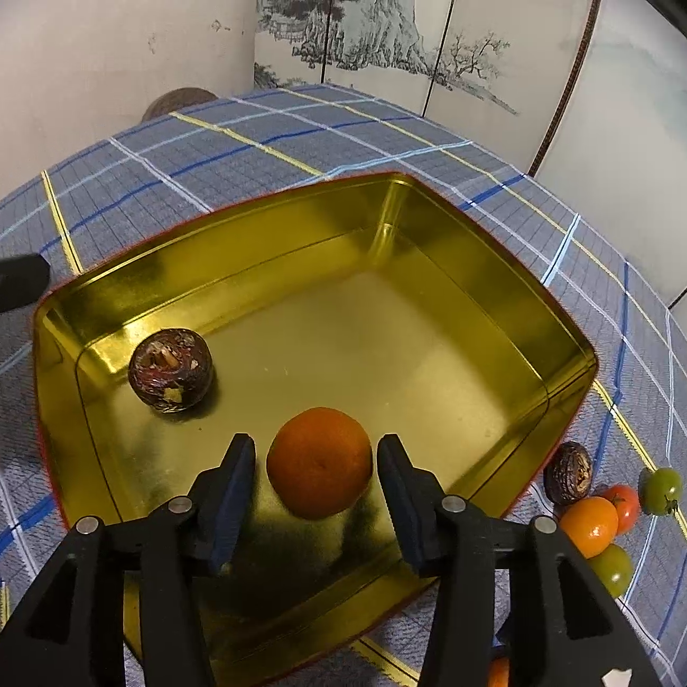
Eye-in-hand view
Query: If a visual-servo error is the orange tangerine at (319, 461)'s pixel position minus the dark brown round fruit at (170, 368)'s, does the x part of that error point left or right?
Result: right
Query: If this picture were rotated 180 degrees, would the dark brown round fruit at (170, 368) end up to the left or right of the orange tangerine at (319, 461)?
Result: right
